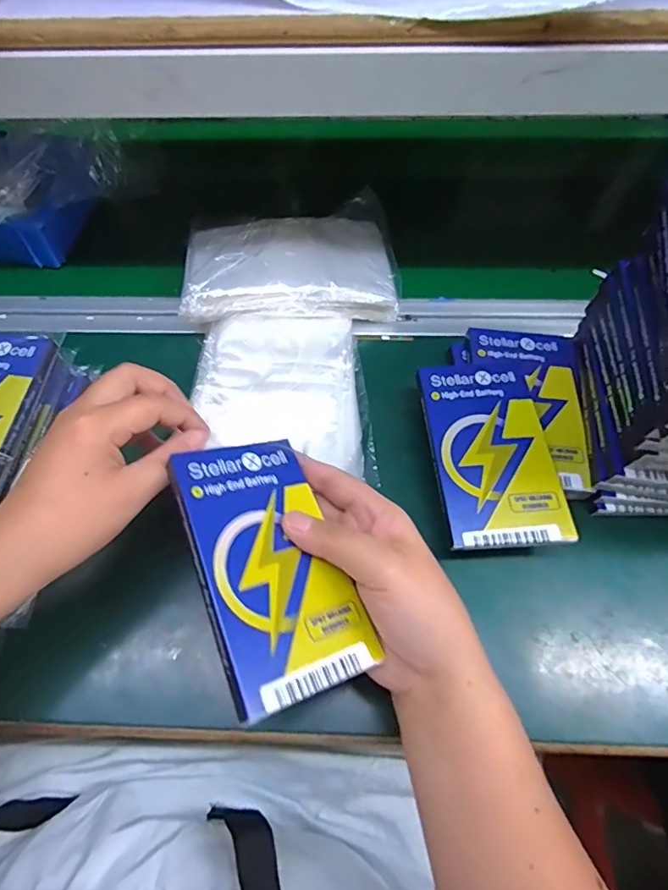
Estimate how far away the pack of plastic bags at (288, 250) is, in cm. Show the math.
Opposite edges: (185, 257), (392, 256)
Physical size: about 19.4 cm
Apparent size = sqrt((392 - 185)^2 + (257 - 256)^2) = 207 px
Focal length: about 500 px
Depth = focal length * physical size / apparent size = 500 * 19.4 / 207 = 46.9 cm
